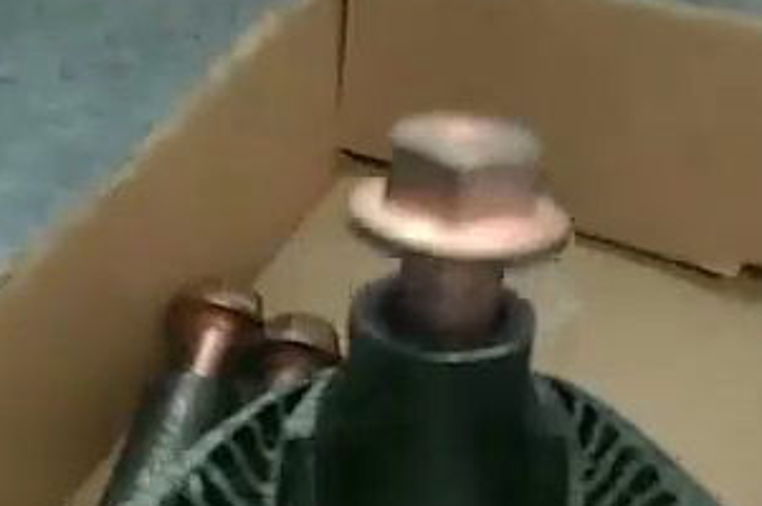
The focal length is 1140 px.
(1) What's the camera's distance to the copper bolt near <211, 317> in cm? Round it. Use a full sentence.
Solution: Along the camera's viewing axis, the copper bolt near <211, 317> is 22 cm out.
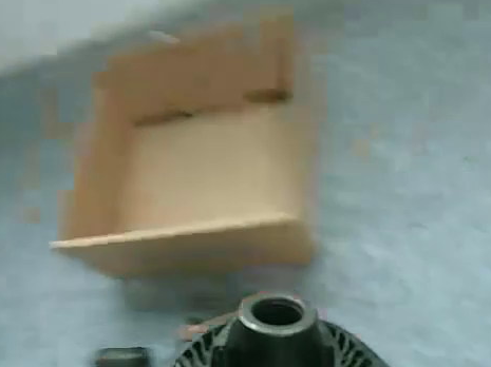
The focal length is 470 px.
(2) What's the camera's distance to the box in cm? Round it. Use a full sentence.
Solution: Along the camera's viewing axis, the box is 35 cm out.
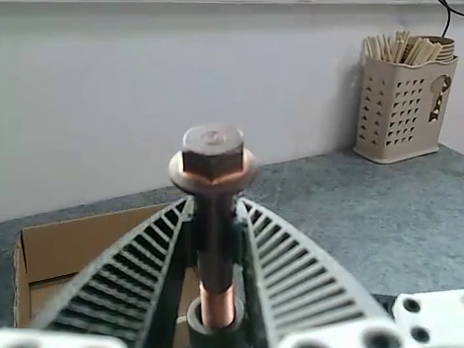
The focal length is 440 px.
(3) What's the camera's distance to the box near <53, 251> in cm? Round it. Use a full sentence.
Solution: Along the camera's viewing axis, the box near <53, 251> is 40 cm out.
